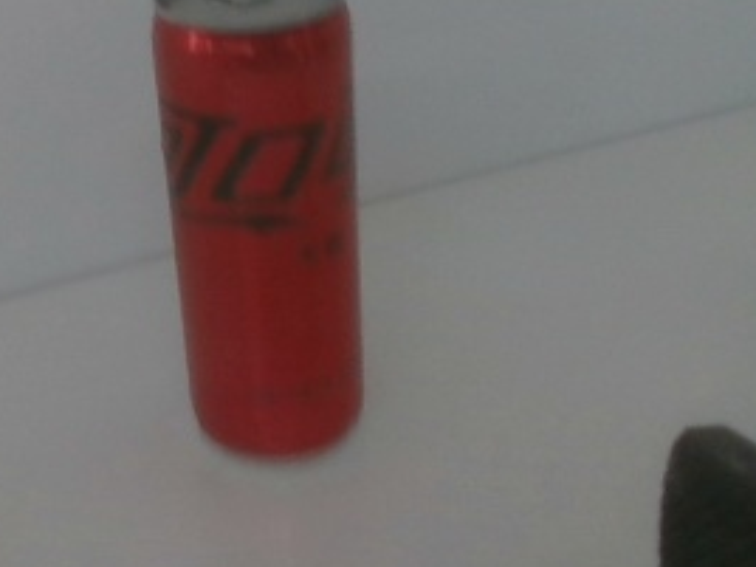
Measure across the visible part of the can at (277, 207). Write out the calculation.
True size: about 5.1 cm
Endpoints: (170, 211), (356, 205)
Size in the image = sqrt((356 - 170)^2 + (211 - 205)^2) = 186 px
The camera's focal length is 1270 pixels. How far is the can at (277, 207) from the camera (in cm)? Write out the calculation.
Distance = focal length * true size / size in the image = 1270 * 5.1 / 186 = 34.8 cm
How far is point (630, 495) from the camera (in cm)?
38.1
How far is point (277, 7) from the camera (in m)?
0.32
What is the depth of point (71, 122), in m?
0.49
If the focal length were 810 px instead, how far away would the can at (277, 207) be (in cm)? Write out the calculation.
Distance = focal length * true size / size in the image = 810 * 5.1 / 186 = 22.2 cm
